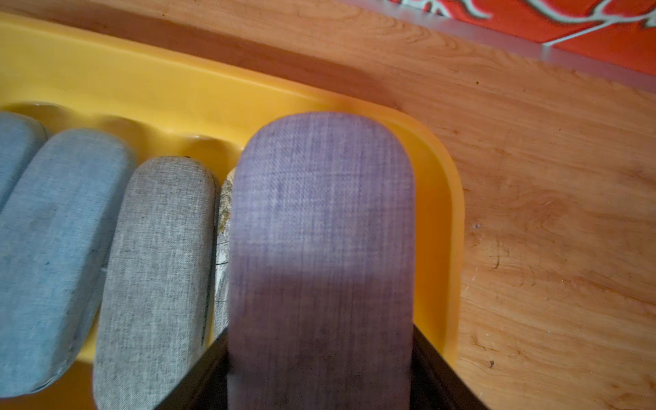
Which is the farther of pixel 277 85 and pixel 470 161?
pixel 470 161

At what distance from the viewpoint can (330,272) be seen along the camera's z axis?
64 mm

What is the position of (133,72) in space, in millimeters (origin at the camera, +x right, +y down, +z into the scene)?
(-118, -74, 143)

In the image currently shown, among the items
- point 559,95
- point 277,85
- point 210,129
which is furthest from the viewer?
point 559,95

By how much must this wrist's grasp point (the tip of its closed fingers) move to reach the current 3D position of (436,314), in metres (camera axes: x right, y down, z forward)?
(0.064, 0.009, 0.034)

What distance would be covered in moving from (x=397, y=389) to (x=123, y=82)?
21.6 centimetres

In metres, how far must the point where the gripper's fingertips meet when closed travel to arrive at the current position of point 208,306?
0.09

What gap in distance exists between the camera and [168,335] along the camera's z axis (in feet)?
0.45

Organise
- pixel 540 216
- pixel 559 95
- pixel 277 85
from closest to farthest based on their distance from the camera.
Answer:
pixel 277 85, pixel 540 216, pixel 559 95

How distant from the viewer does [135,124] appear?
187 millimetres

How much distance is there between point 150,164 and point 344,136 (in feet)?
0.48

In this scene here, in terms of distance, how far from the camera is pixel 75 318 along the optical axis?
14.4cm

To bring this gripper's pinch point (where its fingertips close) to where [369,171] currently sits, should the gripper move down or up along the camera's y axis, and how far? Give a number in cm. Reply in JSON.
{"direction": "up", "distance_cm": 5.9}

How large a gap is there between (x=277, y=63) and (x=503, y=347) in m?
0.30

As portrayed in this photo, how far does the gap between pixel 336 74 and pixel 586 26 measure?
0.27 meters

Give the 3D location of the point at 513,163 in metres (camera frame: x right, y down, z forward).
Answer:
(0.180, -0.033, 0.216)

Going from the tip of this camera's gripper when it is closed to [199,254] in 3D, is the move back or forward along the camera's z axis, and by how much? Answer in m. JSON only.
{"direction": "forward", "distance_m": 0.050}

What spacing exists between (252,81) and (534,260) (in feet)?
0.87

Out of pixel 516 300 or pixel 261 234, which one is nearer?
pixel 261 234

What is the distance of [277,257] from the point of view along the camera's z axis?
6.6cm

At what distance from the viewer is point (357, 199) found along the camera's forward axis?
6.6cm

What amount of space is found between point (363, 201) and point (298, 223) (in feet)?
0.07

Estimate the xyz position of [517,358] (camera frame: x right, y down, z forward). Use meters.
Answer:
(0.162, 0.122, 0.189)

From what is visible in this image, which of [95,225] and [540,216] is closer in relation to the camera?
[95,225]

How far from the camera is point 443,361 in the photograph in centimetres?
7.0

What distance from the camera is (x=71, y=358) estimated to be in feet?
0.49

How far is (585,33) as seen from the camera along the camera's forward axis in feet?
0.79
